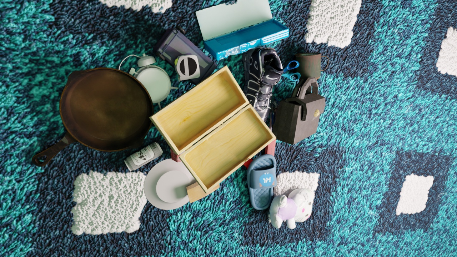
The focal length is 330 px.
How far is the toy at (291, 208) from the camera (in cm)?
116.9
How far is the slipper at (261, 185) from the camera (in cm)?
110.1
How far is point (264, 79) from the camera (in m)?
0.92
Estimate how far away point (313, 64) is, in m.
1.03
